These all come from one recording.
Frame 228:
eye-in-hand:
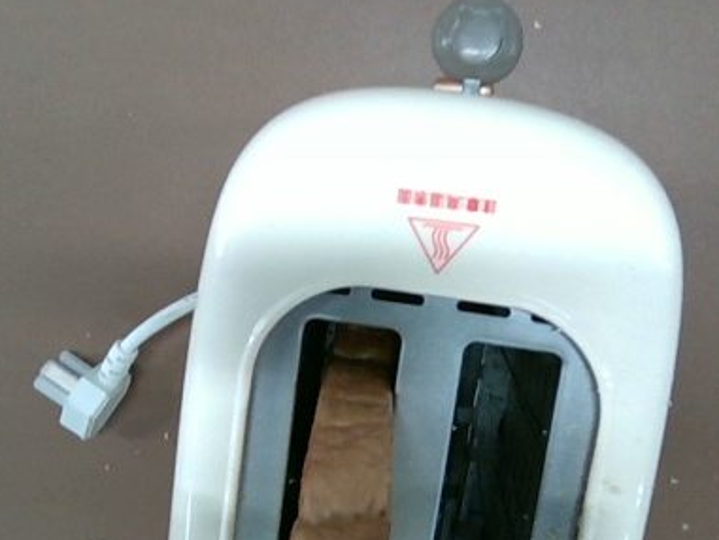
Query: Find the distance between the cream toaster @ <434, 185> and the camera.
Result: The cream toaster @ <434, 185> has a depth from the camera of 177 mm.
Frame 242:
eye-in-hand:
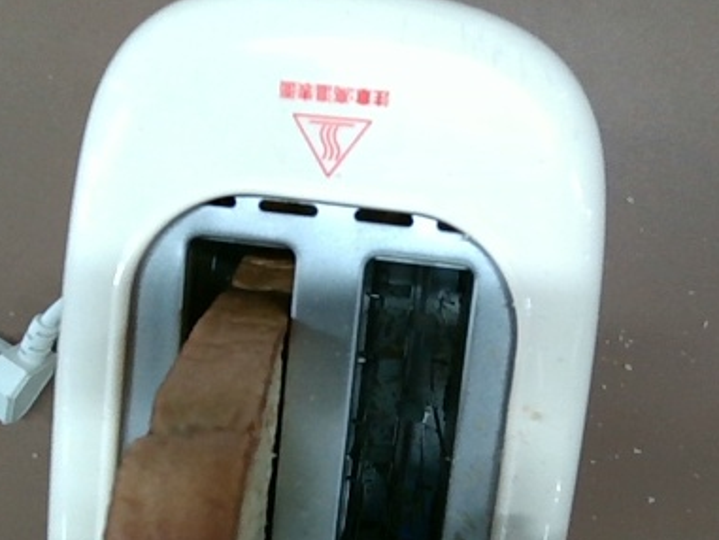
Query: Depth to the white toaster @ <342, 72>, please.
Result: The estimated depth of the white toaster @ <342, 72> from the camera is 160 mm.
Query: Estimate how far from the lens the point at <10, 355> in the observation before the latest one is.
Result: The point at <10, 355> in the observation before the latest one is at a depth of 365 mm.
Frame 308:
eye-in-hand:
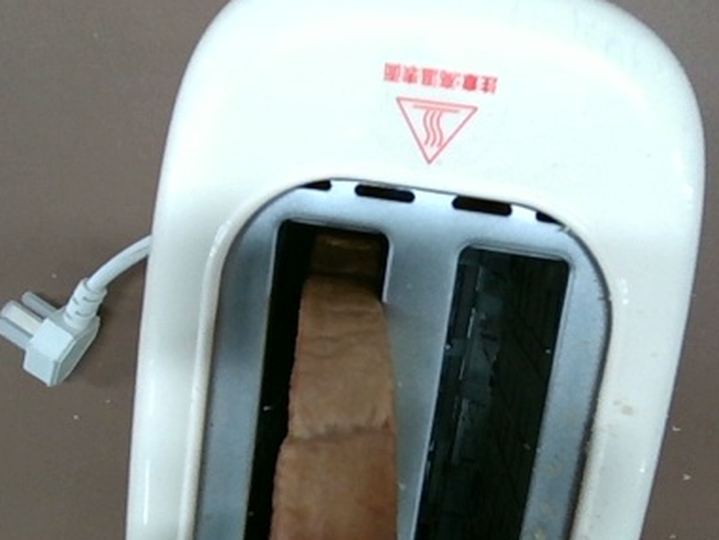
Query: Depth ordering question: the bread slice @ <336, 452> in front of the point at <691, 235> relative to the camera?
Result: Yes.
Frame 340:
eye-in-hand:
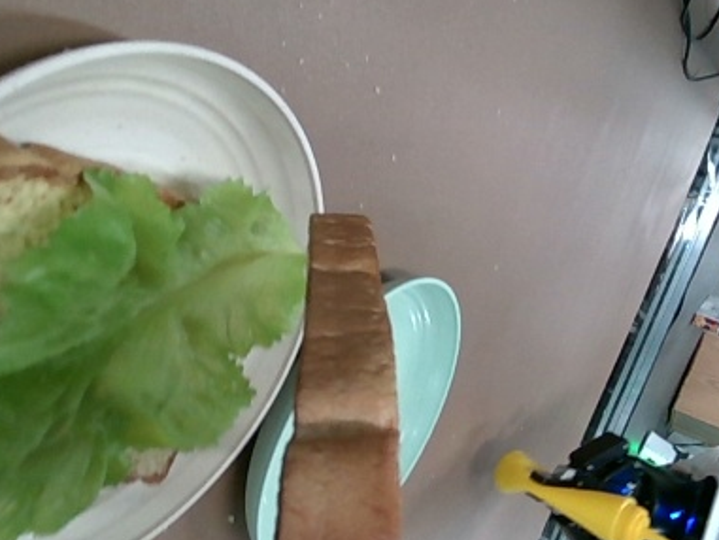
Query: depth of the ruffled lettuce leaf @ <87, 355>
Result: The picture puts the ruffled lettuce leaf @ <87, 355> at a depth of 220 mm.
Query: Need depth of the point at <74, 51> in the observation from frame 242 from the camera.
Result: In camera coordinates, the point at <74, 51> in the observation from frame 242 has a depth of 327 mm.
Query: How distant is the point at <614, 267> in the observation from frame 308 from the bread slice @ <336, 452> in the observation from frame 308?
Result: The distance of the bread slice @ <336, 452> in the observation from frame 308 from the point at <614, 267> in the observation from frame 308 is about 79 mm.
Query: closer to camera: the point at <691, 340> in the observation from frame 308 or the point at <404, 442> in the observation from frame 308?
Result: Between the point at <691, 340> in the observation from frame 308 and the point at <404, 442> in the observation from frame 308, the lens is nearest to the point at <404, 442> in the observation from frame 308.
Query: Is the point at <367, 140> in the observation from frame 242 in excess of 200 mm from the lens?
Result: No.
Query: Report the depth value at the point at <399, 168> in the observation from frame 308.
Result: The point at <399, 168> in the observation from frame 308 has a depth from the camera of 159 mm.
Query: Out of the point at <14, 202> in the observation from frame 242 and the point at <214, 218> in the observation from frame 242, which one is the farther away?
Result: Of the point at <14, 202> in the observation from frame 242 and the point at <214, 218> in the observation from frame 242, the more remote from the camera is the point at <14, 202> in the observation from frame 242.
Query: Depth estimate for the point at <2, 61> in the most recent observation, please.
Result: From where the picture was taken, the point at <2, 61> in the most recent observation is about 211 mm away.
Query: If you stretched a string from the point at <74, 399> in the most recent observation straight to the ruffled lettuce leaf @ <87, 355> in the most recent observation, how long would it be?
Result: distance from the point at <74, 399> in the most recent observation to the ruffled lettuce leaf @ <87, 355> in the most recent observation is roughly 14 mm
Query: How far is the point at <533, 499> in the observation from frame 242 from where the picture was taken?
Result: The point at <533, 499> in the observation from frame 242 is at a depth of 166 mm.
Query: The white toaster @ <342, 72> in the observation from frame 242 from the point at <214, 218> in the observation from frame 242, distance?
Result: Taking depth into account, the white toaster @ <342, 72> in the observation from frame 242 and the point at <214, 218> in the observation from frame 242 are 44 mm apart.
